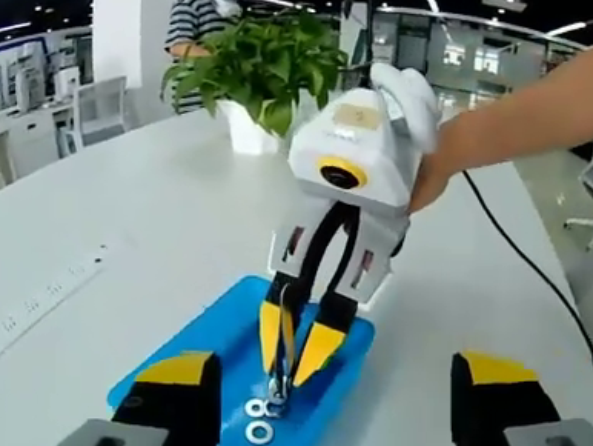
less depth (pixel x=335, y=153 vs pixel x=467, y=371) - Pixel x=467, y=371.
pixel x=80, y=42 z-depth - 393.5 cm.
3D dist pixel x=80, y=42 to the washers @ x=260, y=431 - 612.0 cm.
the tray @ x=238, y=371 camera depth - 24.8 cm.
